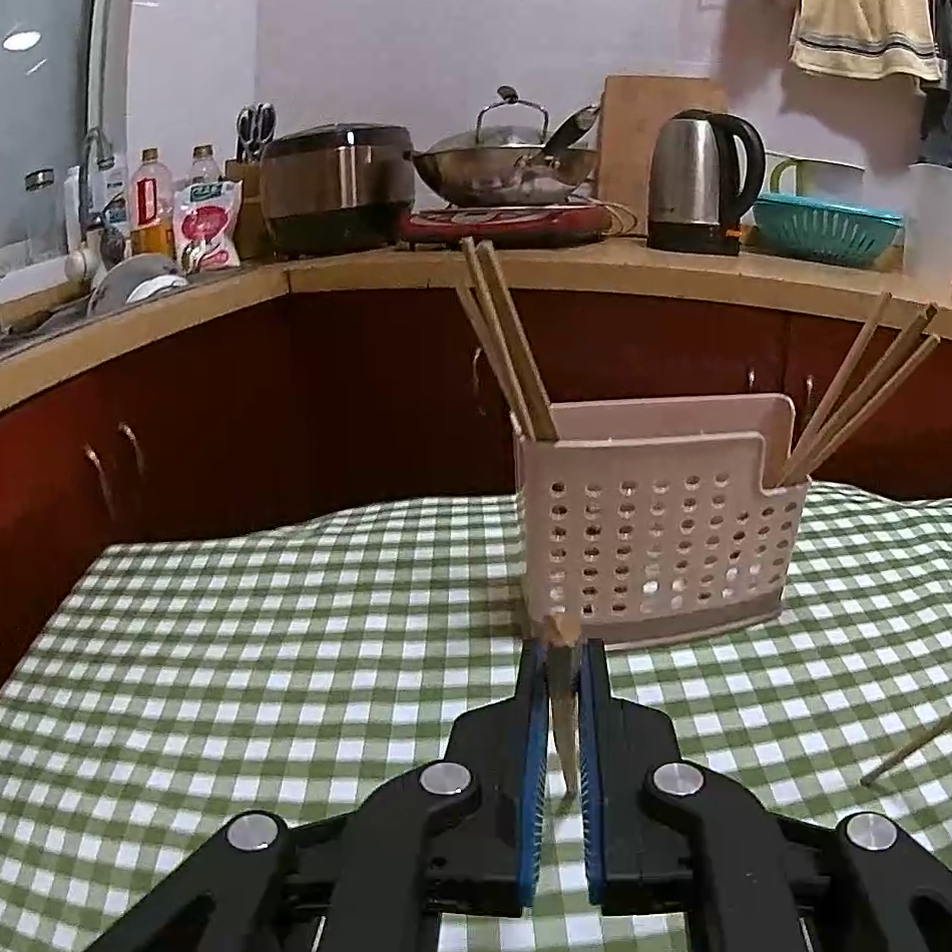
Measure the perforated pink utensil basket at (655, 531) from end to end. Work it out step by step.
Actual size ≈ 15.7 cm
Opposite edges: (658, 399), (670, 640)
Apparent size = √((670 − 658)² + (640 − 399)²) = 241 px
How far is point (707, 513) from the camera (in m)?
0.358
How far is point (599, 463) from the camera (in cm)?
32.8
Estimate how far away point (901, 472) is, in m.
0.740
